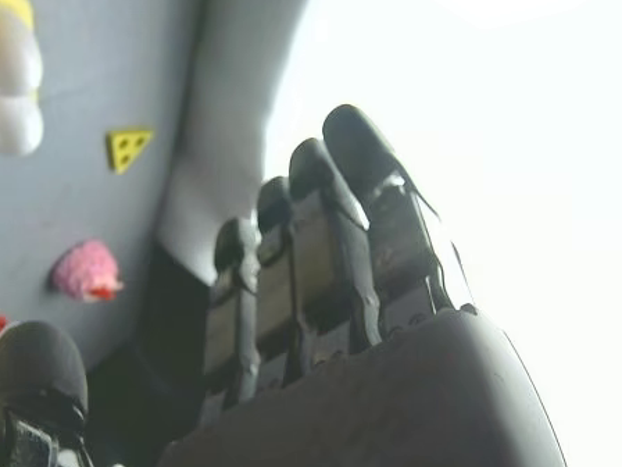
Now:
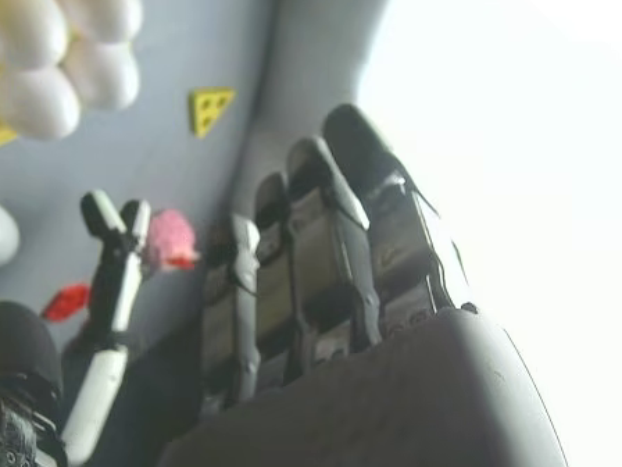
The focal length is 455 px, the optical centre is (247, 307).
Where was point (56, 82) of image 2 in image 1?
out of view
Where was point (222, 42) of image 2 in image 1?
[136, 88]
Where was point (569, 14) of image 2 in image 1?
[440, 82]
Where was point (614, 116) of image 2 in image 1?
[482, 169]
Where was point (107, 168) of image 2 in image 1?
[20, 205]
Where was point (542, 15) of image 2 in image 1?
[417, 81]
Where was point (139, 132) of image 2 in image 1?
[53, 170]
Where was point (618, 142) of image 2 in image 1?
[487, 192]
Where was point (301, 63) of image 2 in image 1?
[215, 109]
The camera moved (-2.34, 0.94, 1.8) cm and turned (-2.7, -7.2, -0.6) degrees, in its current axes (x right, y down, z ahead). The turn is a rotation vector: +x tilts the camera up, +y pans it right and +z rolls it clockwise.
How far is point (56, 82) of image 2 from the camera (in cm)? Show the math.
Same point in image 1: out of view, so can't triangulate
Depth by eye ≈ 22.9 cm
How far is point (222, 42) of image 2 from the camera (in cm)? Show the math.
Same point in image 1: (136, 88)
Lens distortion: small
Corrected for the turn = (136, 88) rotated by (2.7, 7.2, 0.6) degrees = (196, 65)
Disparity in x = 196 - 222 = -26 px
Pixels from centre = 196 - 247 = -51 px
Depth = (focal length * move right - pixels from centre * move ahead) / disparity = (455 * (-2.34) - (-51) * 1.8) / (-26) = (-1064.7 - (-91.8)) / (-26) = -972.9 / (-26) = 37.4 cm
